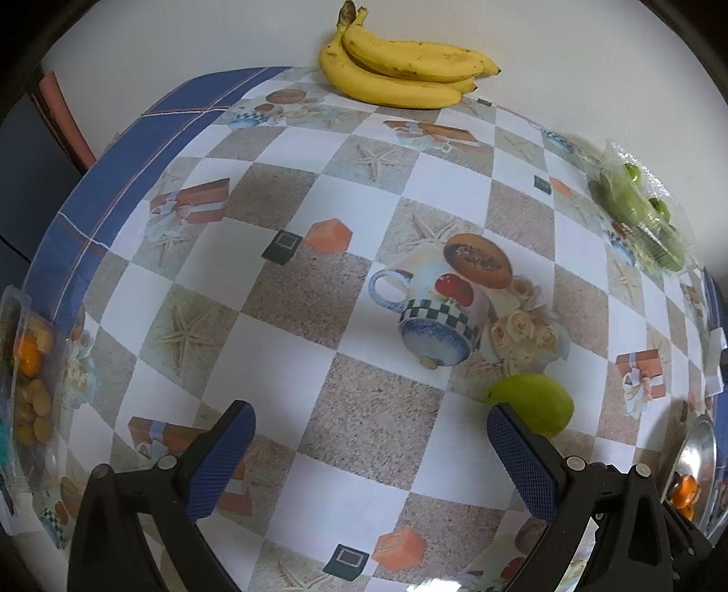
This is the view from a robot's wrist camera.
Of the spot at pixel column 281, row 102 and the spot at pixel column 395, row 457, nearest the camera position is the spot at pixel column 395, row 457.
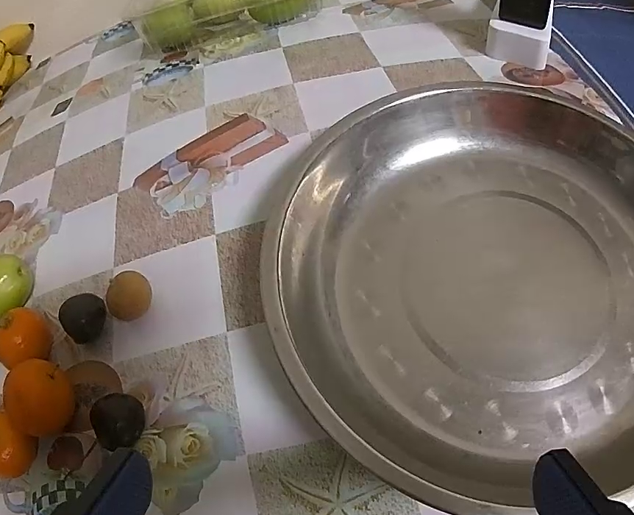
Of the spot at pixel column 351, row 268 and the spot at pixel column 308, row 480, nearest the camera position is the spot at pixel column 308, row 480.
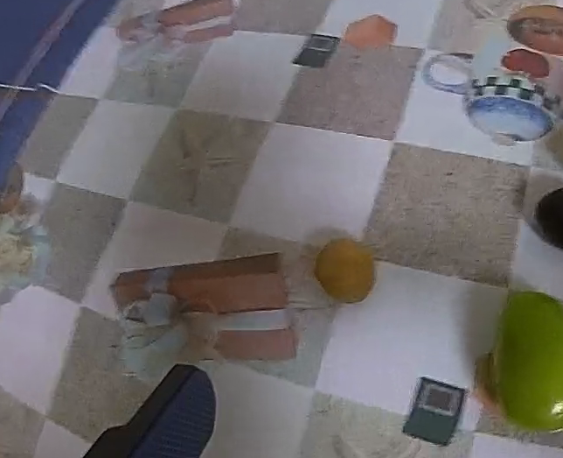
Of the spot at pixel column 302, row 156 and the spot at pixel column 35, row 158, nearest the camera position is the spot at pixel column 302, row 156.
